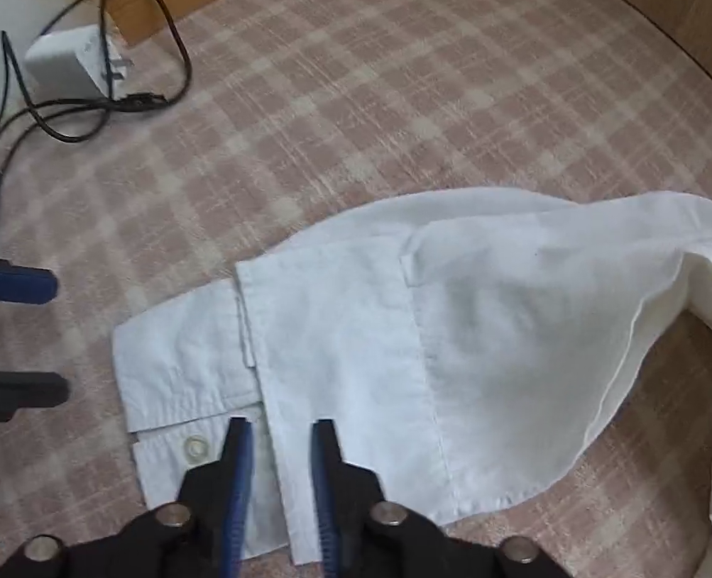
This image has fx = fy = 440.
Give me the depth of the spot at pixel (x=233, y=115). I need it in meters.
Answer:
about 0.242 m
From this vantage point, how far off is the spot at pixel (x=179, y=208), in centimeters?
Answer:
about 22.2 cm
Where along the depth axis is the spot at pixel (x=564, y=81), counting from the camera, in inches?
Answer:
about 8.9 in
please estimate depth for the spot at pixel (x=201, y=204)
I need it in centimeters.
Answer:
about 22.1 cm
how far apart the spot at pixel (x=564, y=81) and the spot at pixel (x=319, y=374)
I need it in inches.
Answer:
about 8.9 in
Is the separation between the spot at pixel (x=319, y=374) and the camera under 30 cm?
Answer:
yes
